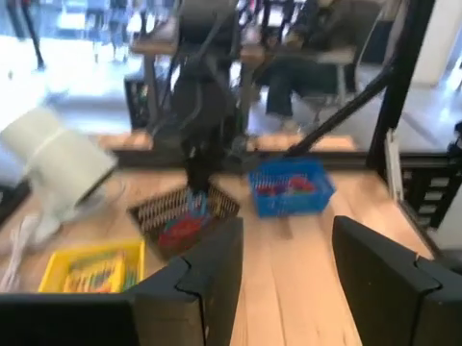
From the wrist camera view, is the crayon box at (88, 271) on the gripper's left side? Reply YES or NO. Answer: YES.
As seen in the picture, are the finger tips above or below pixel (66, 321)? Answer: In the picture, the finger tips are above pixel (66, 321).
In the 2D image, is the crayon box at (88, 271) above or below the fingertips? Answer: In the 2D image, the crayon box at (88, 271) is below the fingertips.
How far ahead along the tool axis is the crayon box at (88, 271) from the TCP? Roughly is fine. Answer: 0.24 m along the approach axis.
